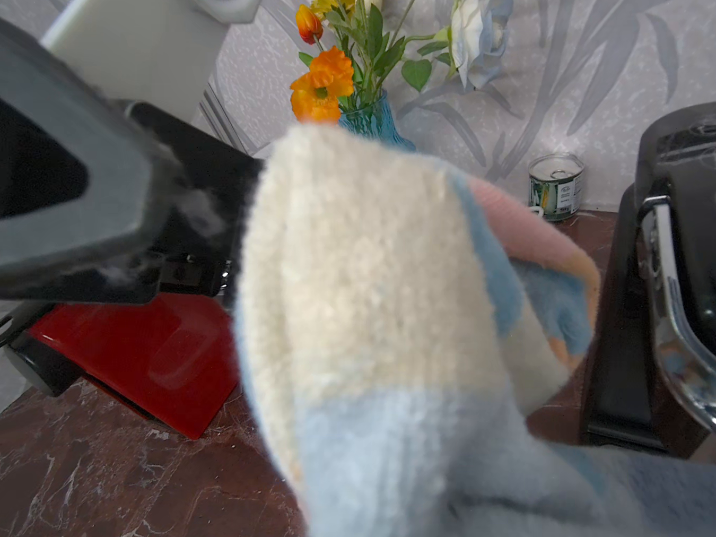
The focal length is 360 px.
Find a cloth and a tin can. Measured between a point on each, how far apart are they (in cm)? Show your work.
Cloth: pixel (418, 303), depth ≈ 4.8 cm
Tin can: pixel (556, 170), depth ≈ 51.4 cm
Offset in the image plane ≈ 25.8 cm
Depth offset = 51.4 − 4.8 = 46.6 cm
Straight-line distance = √(offset in the image plane² + depth offset²) = √(25.8² + 46.6²) = 53.3 cm
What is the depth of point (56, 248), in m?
0.069
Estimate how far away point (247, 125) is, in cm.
80.0
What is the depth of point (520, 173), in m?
0.587
